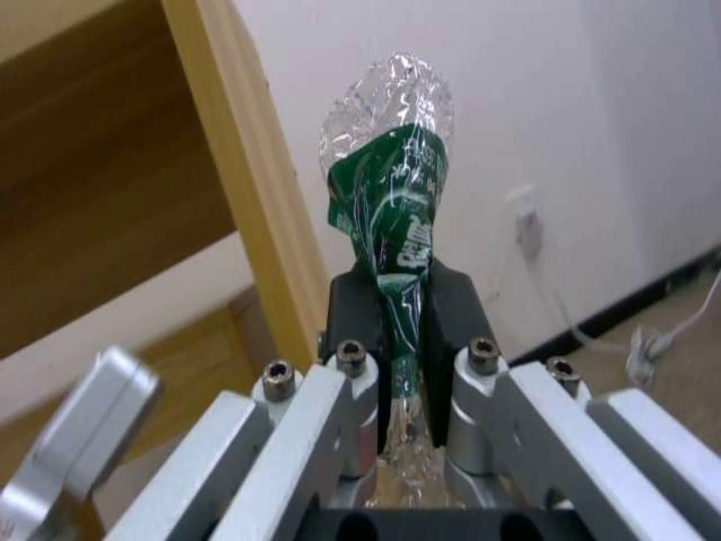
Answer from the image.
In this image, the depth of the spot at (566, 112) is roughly 95.2cm.
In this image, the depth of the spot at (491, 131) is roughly 94.2cm.
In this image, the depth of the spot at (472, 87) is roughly 93.0cm.
